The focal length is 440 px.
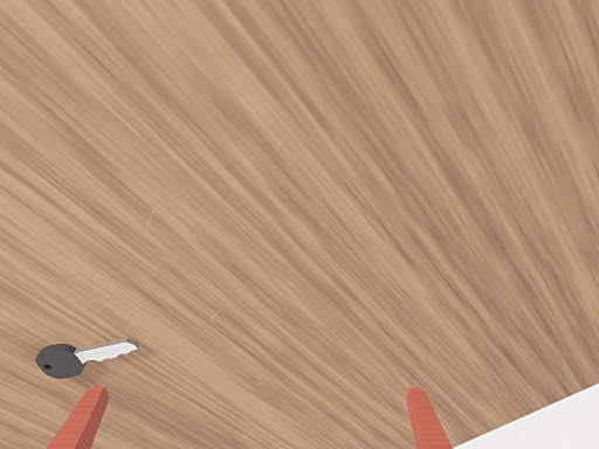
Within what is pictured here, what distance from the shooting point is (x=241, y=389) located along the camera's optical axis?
22.7cm

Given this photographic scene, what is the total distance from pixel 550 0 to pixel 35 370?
25.8 centimetres

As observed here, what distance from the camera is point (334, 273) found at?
189 millimetres

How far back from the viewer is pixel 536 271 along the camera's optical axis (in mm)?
197

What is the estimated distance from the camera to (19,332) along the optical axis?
19.5cm

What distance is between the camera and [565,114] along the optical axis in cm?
15.6

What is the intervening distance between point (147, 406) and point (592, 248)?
22.8cm

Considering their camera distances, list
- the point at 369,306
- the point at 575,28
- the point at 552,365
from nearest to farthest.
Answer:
the point at 575,28, the point at 369,306, the point at 552,365

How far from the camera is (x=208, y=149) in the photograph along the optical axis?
0.506 ft

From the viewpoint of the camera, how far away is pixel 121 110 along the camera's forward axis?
0.14 meters

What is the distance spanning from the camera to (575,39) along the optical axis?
142 millimetres

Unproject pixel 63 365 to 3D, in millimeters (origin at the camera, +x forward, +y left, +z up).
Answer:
(203, 110, -66)

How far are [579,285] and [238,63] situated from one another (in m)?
0.18

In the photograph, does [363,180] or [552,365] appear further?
[552,365]

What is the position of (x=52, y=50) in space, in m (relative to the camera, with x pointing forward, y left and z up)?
(0.133, 0.076, 0.053)

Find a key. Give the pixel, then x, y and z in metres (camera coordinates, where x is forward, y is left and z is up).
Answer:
(75, 358), at (0.201, 0.103, -0.062)

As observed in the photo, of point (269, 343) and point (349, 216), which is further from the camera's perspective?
point (269, 343)

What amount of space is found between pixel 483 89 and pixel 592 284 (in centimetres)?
11.8
